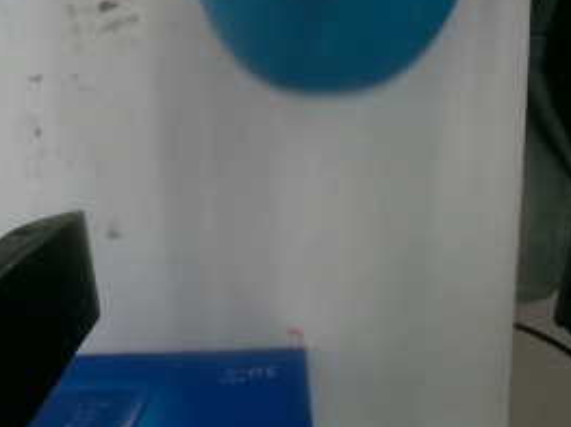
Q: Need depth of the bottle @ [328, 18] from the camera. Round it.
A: Approximately 26 centimetres
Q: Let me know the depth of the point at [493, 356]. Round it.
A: Approximately 32 centimetres
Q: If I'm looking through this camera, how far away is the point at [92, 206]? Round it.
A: Approximately 29 centimetres
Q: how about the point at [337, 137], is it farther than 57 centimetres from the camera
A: No
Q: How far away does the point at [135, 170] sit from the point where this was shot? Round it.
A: Approximately 29 centimetres
